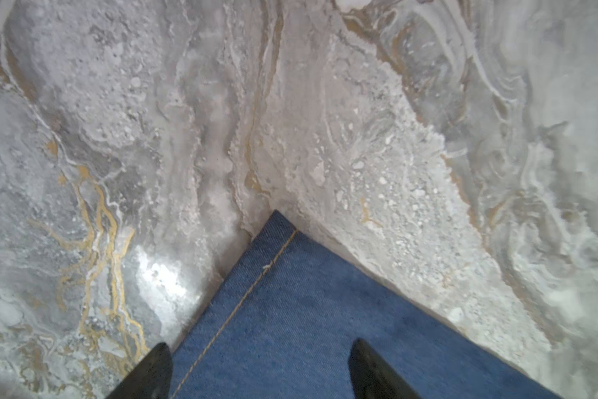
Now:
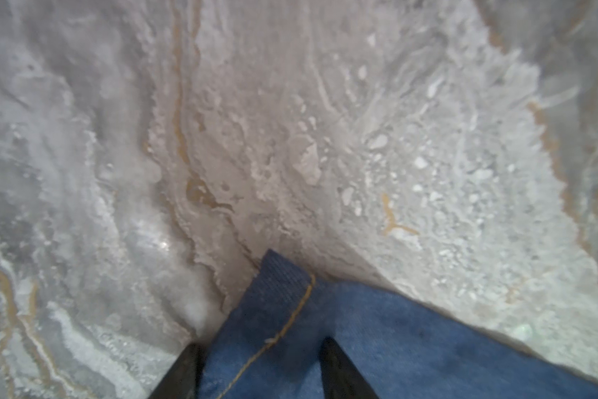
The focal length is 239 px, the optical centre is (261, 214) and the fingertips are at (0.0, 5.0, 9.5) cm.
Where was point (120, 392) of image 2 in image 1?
[164, 331]
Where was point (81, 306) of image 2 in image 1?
[158, 252]
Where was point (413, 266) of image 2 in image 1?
[380, 250]
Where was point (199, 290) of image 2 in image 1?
[239, 249]
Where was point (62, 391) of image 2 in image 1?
[121, 324]
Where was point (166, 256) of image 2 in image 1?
[223, 221]
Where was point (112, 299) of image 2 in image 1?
[180, 249]
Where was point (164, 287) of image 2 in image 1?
[217, 244]
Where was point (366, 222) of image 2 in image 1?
[350, 215]
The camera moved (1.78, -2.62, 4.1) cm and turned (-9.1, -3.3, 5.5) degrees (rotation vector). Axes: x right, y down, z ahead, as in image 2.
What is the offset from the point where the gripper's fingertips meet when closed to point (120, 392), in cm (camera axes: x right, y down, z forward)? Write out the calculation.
Same point in image 1: (164, 331)
Lens distortion: small
Corrected for the turn = (164, 331) rotated by (9.1, 3.3, -5.5) degrees = (194, 293)
Disparity in y = 293 - 392 = -99 px
Pixels from centre = 293 - 214 = 79 px
Depth = (focal length * move down - pixels from centre * move ahead) / disparity = (239 * (-2.62) - 79 * 4.1) / (-99) = (-626.18 - 323.9) / (-99) = -950.08 / (-99) = 9.6 cm
Right of the camera ~ -5.6 cm
Down from the camera ~ 6.7 cm
Offset = (right, down, depth) - fingertips = (-5.6, 6.7, 9.6) - (0.0, 5.0, 9.5) = (-5.6, 1.7, 0.1) cm
Would closing now pinch that exact spot? no
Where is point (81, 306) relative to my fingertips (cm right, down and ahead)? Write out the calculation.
Same point in image 1: (158, 252)
Lens distortion: small
Corrected for the turn = (158, 252) rotated by (9.1, 3.3, -5.5) degrees = (178, 222)
Disparity in x = 178 - 81 = 97 px
Pixels from centre = 178 - 261 = -83 px
Depth = (focal length * move right - pixels from centre * move ahead) / disparity = (239 * 1.78 - (-83) * 4.1) / 97 = (425.42 - (-340.3)) / 97 = 765.72 / 97 = 7.9 cm
Right of the camera ~ -5.9 cm
Down from the camera ~ 2.8 cm
Offset = (right, down, depth) - fingertips = (-5.9, 2.8, 7.9) - (0.0, 5.0, 9.5) = (-5.9, -2.2, -1.6) cm
Would closing now pinch that exact spot? no
